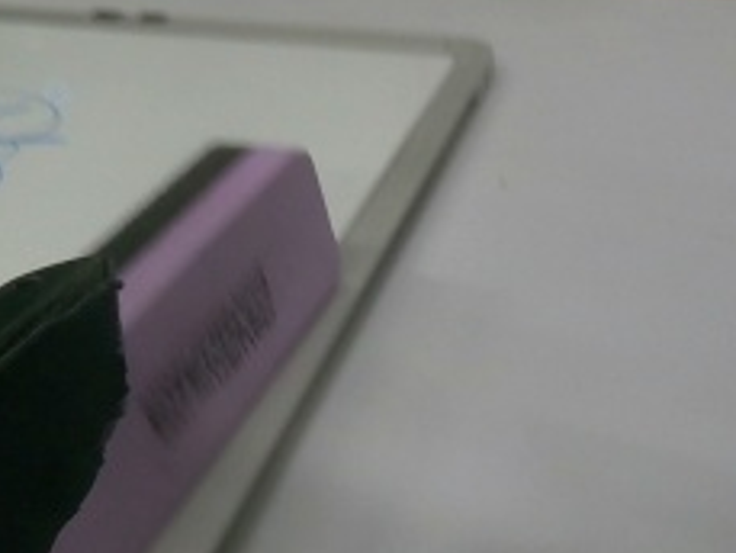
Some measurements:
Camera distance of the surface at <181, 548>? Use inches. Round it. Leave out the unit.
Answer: 6
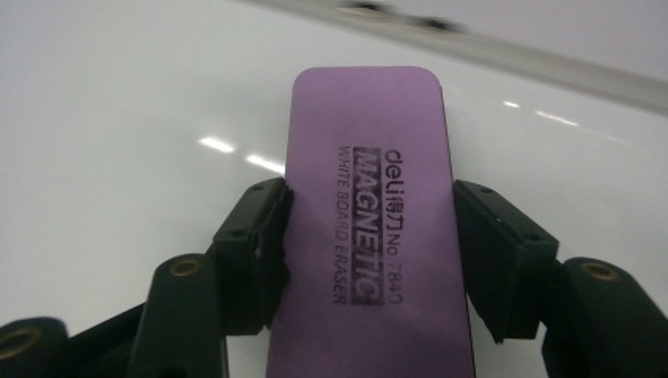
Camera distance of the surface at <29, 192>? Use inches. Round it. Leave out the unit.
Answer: 5
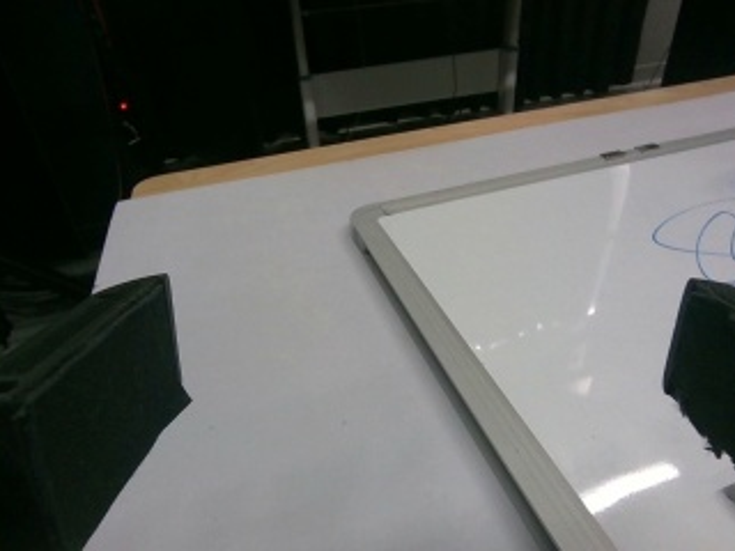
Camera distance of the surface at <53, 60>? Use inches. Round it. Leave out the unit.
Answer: 40
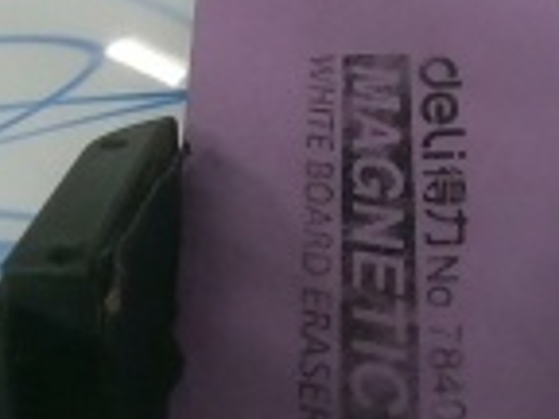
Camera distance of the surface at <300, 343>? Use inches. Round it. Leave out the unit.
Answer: 3
